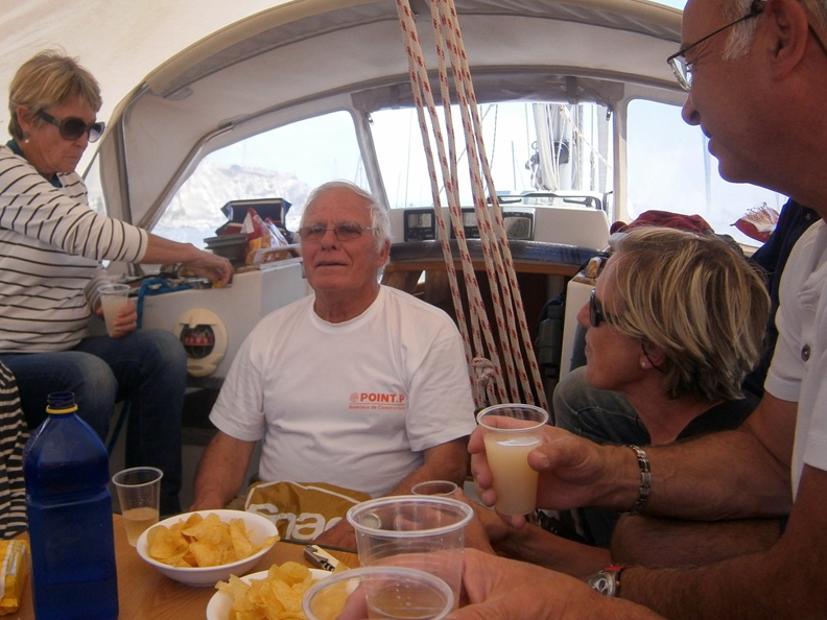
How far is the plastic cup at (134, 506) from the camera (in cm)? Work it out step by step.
Edge pixels: (117, 472), (135, 546)
True size ≈ 10.5 cm
Size in pixels = √((135 - 117)² + (546 - 472)²) = 76 px
Focal length ≈ 810 px
Distance from the camera = focal length × true size / size in pixels = 810 × 10.5 / 76 = 111.9 cm
